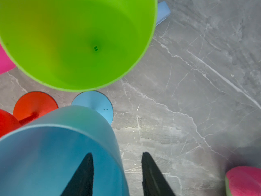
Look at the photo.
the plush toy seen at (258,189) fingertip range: 22.9 centimeters
